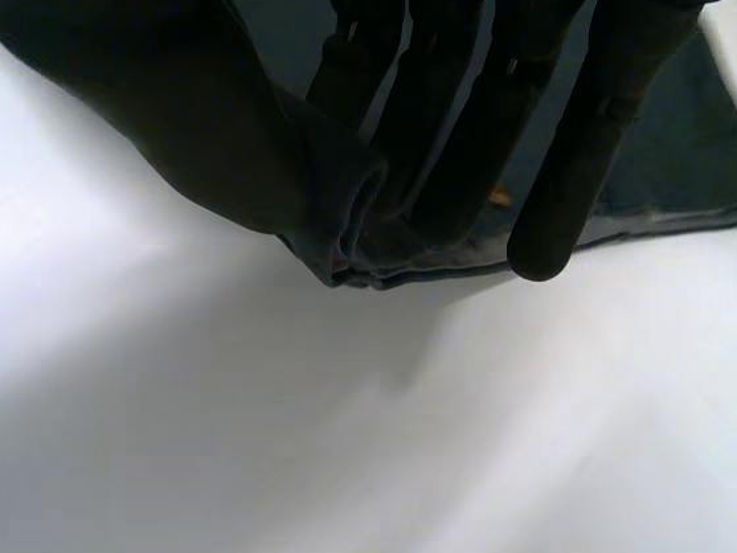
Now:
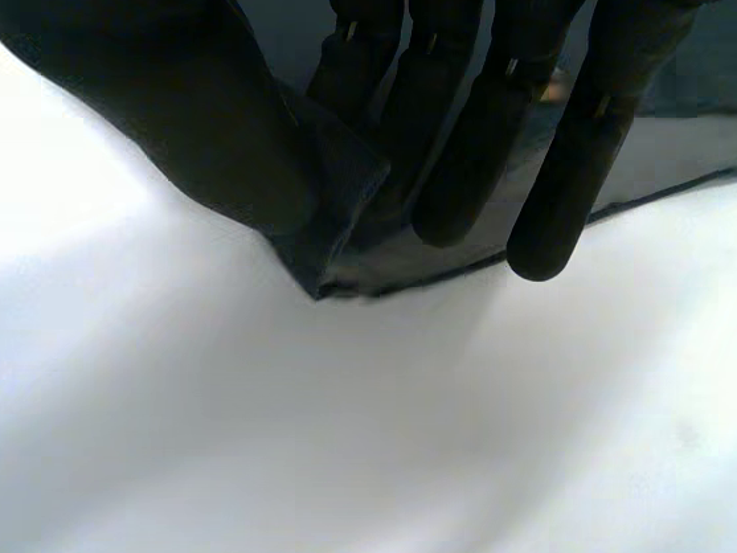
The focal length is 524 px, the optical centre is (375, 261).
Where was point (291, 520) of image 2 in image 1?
out of view
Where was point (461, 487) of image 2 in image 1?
out of view
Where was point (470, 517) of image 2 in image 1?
out of view
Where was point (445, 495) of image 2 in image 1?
out of view
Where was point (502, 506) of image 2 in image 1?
out of view
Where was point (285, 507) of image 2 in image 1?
out of view
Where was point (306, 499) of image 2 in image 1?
out of view
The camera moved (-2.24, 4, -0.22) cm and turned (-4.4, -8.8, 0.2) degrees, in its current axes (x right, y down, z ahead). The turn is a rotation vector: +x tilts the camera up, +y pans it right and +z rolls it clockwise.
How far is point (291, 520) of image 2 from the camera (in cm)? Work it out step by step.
In image 1: out of view, so can't triangulate
Depth ≈ 23.5 cm
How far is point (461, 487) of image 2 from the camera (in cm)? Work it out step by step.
In image 1: out of view, so can't triangulate
Depth ≈ 24.6 cm
